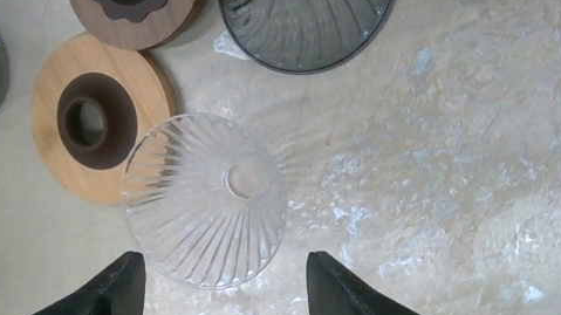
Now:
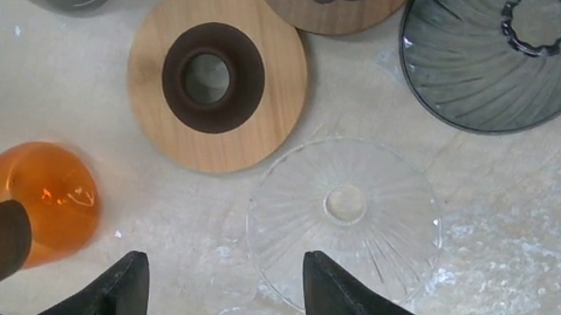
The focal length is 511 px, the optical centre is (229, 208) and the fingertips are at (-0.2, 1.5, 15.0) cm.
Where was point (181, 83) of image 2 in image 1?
[71, 136]
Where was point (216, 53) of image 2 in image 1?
[84, 99]
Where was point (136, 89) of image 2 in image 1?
[48, 156]
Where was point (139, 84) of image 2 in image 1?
[48, 151]
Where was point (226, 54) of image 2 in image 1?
[91, 96]
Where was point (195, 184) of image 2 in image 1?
[124, 216]
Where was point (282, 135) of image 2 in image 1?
[165, 142]
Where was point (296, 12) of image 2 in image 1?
[125, 38]
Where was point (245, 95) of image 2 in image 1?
[122, 122]
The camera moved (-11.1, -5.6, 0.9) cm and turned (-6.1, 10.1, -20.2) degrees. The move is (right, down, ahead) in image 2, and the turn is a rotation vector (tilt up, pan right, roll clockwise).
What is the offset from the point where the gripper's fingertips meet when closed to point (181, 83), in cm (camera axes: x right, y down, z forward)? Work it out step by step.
Match in image 1: (71, 136)
Lens distortion: small
Corrected for the turn = (71, 136) rotated by (6.1, -10.1, 20.2) degrees = (11, 1)
Disparity in x = 11 − 181 = -170 px
Pixels from centre = 11 − 229 = -218 px
Depth = (focal length × move right − pixels from centre × move ahead) ÷ disparity = (511 × (-11.1) − (-218) × 0.9) ÷ (-170) = (-5672.1 − (-196.2)) ÷ (-170) = -5475.9 ÷ (-170) = 32.2 cm
Right of the camera = (x − centre x) × depth ÷ focal length = (181 − 229) × 32.2 ÷ 511 = -3.0 cm
Down from the camera = (y − centre y) × depth ÷ focal length = (83 − 208) × 32.2 ÷ 511 = -7.9 cm
From the fingertips = (right, down, depth) − fingertips = (-3.0, -7.9, 32.2) − (-0.2, 1.5, 15.0) = (-2.8, -9.4, 17.2) cm
Would the fingertips close on that exact spot? no
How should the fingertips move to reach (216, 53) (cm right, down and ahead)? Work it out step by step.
Match in image 1: (84, 99)
Lens distortion: small
Corrected for the turn = (84, 99) rotated by (6.1, -10.1, 20.2) degrees = (38, -32)
Disparity in x = 38 − 216 = -178 px
Pixels from centre = 38 − 229 = -191 px
Depth = (focal length × move right − pixels from centre × move ahead) ÷ disparity = (511 × (-11.1) − (-191) × 0.9) ÷ (-178) = (-5672.1 − (-171.9)) ÷ (-178) = -5500.2 ÷ (-178) = 30.9 cm
Right of the camera = (x − centre x) × depth ÷ focal length = (216 − 229) × 30.9 ÷ 511 = -0.8 cm
Down from the camera = (y − centre y) × depth ÷ focal length = (53 − 208) × 30.9 ÷ 511 = -9.4 cm
From the fingertips = (right, down, depth) − fingertips = (-0.8, -9.4, 30.9) − (-0.2, 1.5, 15.0) = (-0.6, -10.9, 15.9) cm
Would the fingertips close on that exact spot? no
